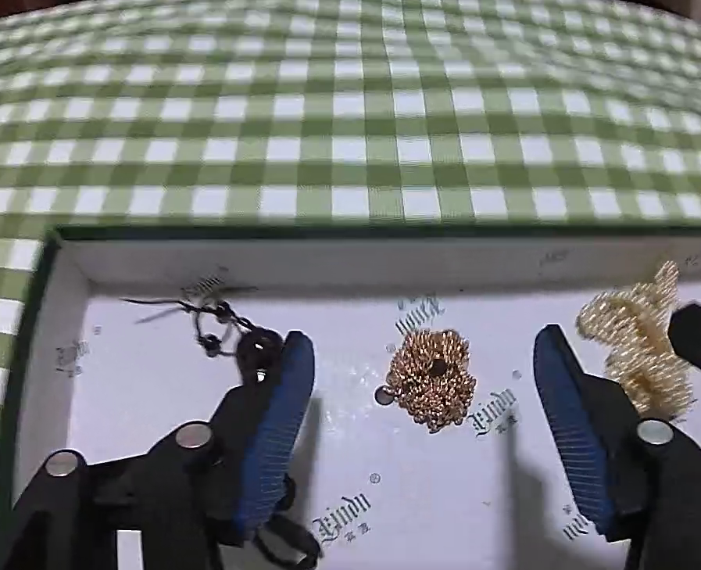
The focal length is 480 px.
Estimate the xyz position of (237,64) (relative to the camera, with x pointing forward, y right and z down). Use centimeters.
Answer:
(23.1, -6.3, -11.4)

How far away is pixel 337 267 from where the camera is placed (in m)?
0.155

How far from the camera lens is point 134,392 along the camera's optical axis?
0.485 ft

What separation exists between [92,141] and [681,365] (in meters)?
0.272

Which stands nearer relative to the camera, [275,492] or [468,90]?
[275,492]

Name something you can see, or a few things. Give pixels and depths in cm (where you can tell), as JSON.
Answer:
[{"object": "white-lined tray", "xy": [459, 257], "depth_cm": 15.3}, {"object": "green checked cloth", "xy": [340, 105], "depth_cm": 21.5}, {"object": "pearls", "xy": [638, 354], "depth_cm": 14.8}, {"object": "black cord", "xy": [232, 331]}]

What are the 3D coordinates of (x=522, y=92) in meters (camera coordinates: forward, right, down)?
(0.213, 0.084, -0.095)

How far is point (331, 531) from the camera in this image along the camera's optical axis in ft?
0.429

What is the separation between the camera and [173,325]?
15.9 cm

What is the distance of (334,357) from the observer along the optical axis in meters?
0.156

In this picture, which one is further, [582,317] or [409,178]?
[409,178]

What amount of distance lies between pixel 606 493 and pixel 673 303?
0.128 metres

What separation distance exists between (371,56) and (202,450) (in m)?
0.222

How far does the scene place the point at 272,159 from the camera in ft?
0.652

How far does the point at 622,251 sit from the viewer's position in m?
0.154

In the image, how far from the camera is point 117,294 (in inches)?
6.37

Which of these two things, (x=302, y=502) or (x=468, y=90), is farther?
(x=468, y=90)

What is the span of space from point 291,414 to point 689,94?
0.331 m
